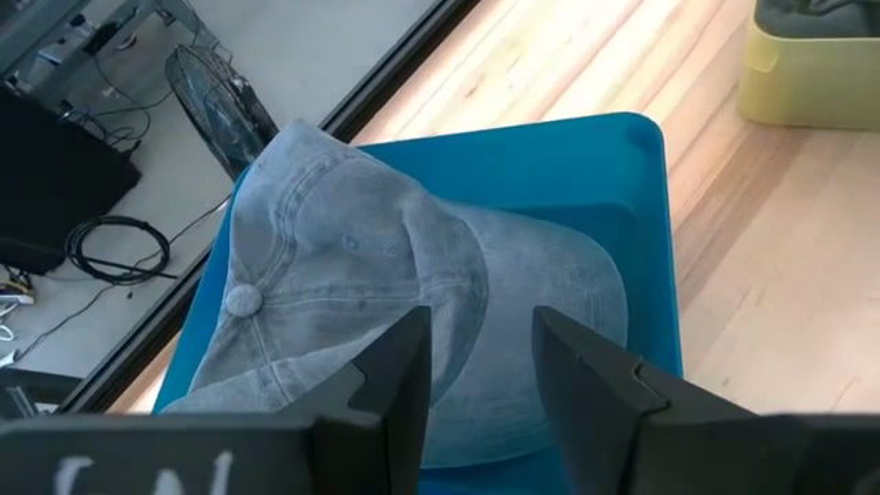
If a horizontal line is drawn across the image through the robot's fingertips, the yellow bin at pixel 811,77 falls above it.
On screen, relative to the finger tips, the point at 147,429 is lower.
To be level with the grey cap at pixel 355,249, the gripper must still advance 4 inches.
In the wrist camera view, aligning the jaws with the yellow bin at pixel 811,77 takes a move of 7 inches right and 2 inches up.
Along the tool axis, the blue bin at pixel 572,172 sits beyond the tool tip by 6 inches.
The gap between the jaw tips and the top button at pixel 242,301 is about 6 inches.
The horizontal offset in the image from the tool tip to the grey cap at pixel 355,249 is 2 inches left.
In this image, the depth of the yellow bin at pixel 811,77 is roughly 8 inches.
